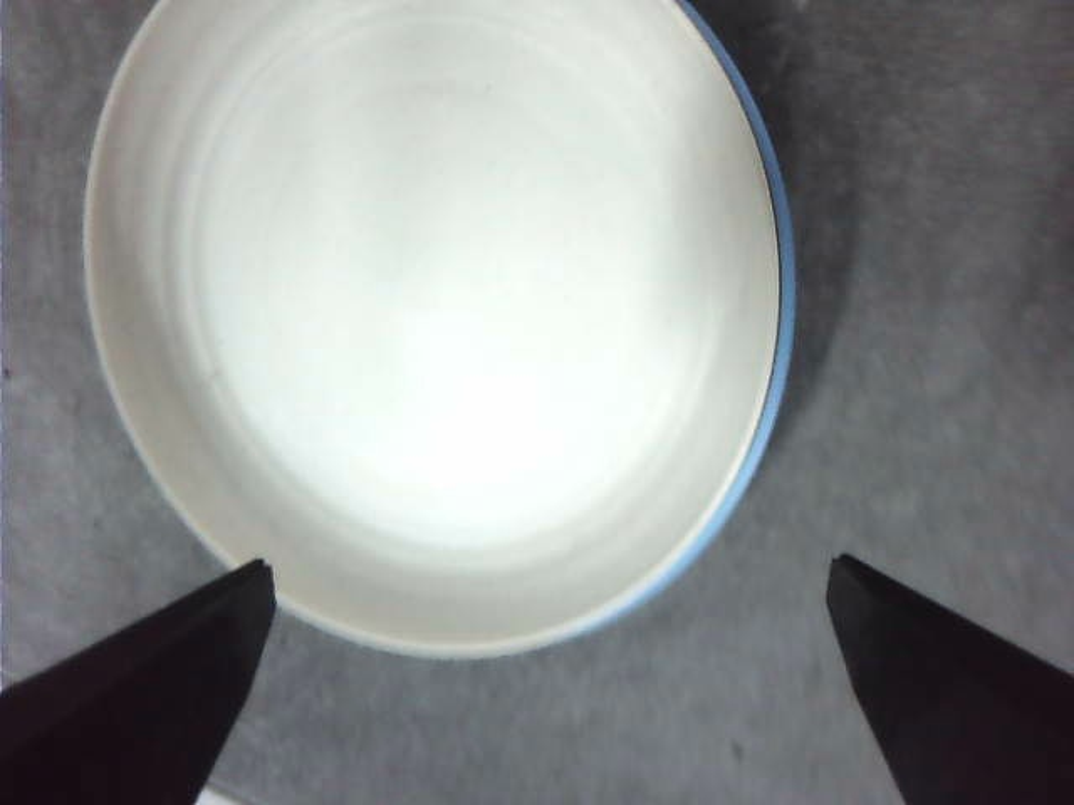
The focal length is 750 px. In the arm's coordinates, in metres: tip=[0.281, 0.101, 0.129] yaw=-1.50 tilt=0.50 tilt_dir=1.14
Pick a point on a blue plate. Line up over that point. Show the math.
Blue plate: pixel (772, 321)
Where the gripper would land: (691, 474)
Error right in the picture ≈ 0.020 m
Error up in the picture ≈ 0.041 m
Picture right, in the arm's axes = (cos(yaw), sin(yaw)) = (cos(-1.50), sin(-1.50)) = (0.071, -0.997)
Picture up, in the arm's axes = (-sin(yaw), cos(yaw)) = (0.997, 0.071)
Move = error right * picture right + error up * picture up = 0.020 * (0.071, -0.997) + 0.041 * (0.997, 0.071) = (0.042, -0.017) m
Goal = tip + move = (0.281, 0.101) + (0.042, -0.017) = (0.323, 0.084) m
Distance to move = sqrt(0.042^2 + (-0.017)^2) = 0.045 m
Already lined up (within 0.02 m)? 0.045 >= 0.02, so no
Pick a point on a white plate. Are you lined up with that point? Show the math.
White plate: pixel (428, 321)
Where the gripper would land: (691, 474)
Error right in the picture ≈ -0.087 m
Error up in the picture ≈ 0.037 m
Picture right, in the arm's axes = (cos(yaw), sin(yaw)) = (cos(-1.50), sin(-1.50)) = (0.071, -0.997)
Picture up, in the arm's axes = (-sin(yaw), cos(yaw)) = (0.997, 0.071)
Move = error right * picture right + error up * picture up = -0.087 * (0.071, -0.997) + 0.037 * (0.997, 0.071) = (0.031, 0.089) m
Goal = tip + move = (0.281, 0.101) + (0.031, 0.089) = (0.312, 0.190) m
Distance to move = sqrt(0.031^2 + 0.089^2) = 0.094 m
Lined up (within 0.02 m)? 0.094 >= 0.02, so no
